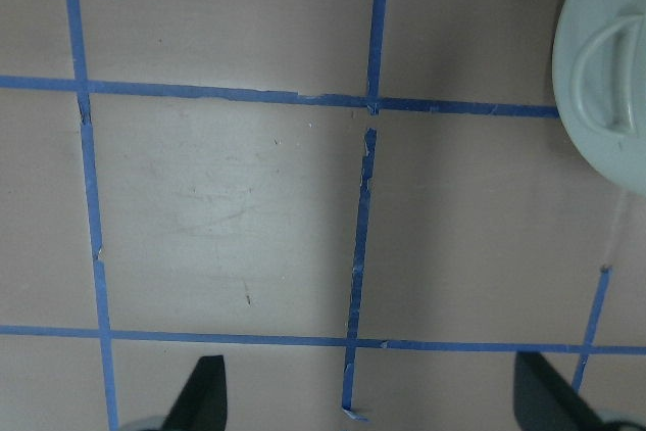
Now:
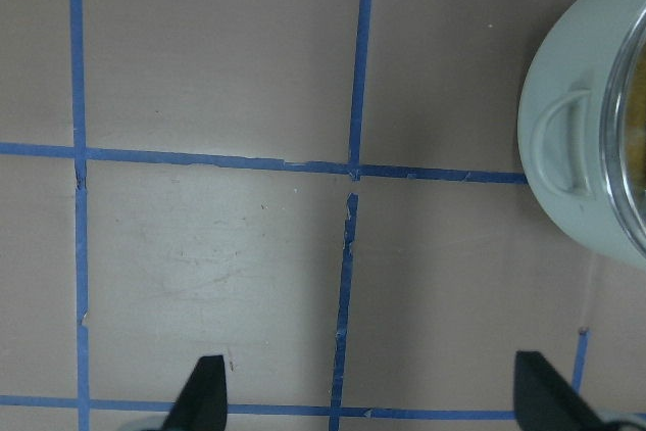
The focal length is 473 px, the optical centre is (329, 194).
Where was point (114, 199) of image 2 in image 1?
[122, 135]
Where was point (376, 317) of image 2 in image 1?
[392, 254]
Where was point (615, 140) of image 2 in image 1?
out of view
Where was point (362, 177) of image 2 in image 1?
[381, 110]
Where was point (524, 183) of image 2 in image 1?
[555, 117]
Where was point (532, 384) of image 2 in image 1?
on the gripper
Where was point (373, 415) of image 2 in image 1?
[389, 346]
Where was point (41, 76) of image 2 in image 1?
[34, 0]
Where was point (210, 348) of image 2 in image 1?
[227, 284]
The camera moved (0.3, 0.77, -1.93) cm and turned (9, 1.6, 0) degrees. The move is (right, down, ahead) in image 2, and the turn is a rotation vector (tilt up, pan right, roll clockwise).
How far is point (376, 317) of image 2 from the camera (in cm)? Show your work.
In image 1: (392, 254)
Lens distortion: small
With the camera's turn undone = (392, 254) rotated by (-9, -1.6, 0) degrees = (380, 331)
Shift in y = 331 − 317 = 14 px
Pixels from centre = 331 − 194 = 137 px
Depth = (focal length × move down − pixels from centre × move ahead) ÷ shift = (473 × 0.77 − 137 × (-1.93)) ÷ 14 = (364.21 − (-264.41)) ÷ 14 = 628.62 ÷ 14 = 44.9 cm
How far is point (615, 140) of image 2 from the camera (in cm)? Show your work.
In image 1: out of view, so can't triangulate
Depth by eye ≈ 29.5 cm
